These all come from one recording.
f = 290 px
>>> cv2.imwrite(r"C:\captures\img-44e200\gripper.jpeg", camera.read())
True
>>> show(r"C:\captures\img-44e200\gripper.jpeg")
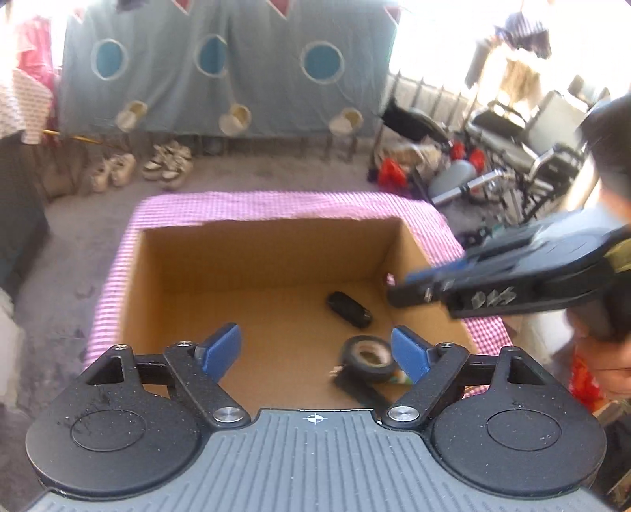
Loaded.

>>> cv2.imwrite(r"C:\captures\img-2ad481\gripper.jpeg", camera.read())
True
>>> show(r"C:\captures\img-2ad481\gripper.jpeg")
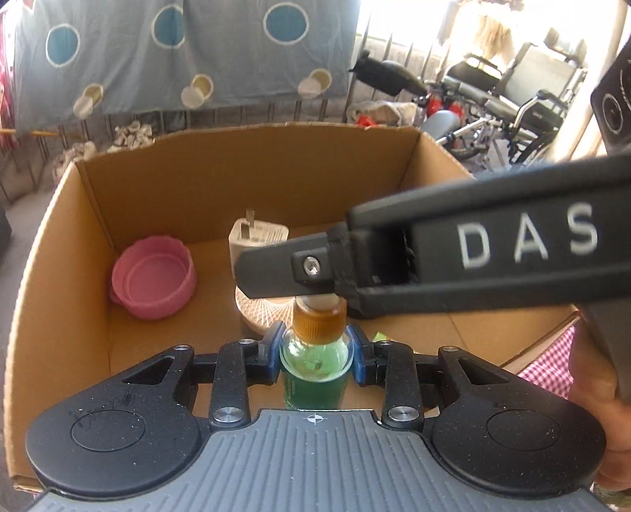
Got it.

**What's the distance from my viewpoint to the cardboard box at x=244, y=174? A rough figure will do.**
The distance from the camera to the cardboard box at x=244, y=174 is 22 cm.

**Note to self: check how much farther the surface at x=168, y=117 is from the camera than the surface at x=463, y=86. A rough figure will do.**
How much farther the surface at x=168, y=117 is than the surface at x=463, y=86 from the camera: 21 cm.

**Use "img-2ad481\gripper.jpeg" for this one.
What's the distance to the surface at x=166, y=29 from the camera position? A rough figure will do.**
The estimated depth of the surface at x=166, y=29 from the camera is 82 cm.

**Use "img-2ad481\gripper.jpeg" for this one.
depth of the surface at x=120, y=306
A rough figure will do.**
As far as I can tell, the surface at x=120, y=306 is 19 cm from the camera.

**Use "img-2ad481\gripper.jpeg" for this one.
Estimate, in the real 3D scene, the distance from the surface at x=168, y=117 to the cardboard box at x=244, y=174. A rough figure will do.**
Straight-line distance, the surface at x=168, y=117 to the cardboard box at x=244, y=174: 130 cm.

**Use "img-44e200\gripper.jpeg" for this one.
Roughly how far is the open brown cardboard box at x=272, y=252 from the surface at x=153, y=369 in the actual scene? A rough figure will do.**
Going straight from the open brown cardboard box at x=272, y=252 to the surface at x=153, y=369 covers 25 cm.

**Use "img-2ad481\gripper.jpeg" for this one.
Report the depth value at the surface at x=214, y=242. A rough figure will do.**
The surface at x=214, y=242 appears at a camera distance of 26 cm.

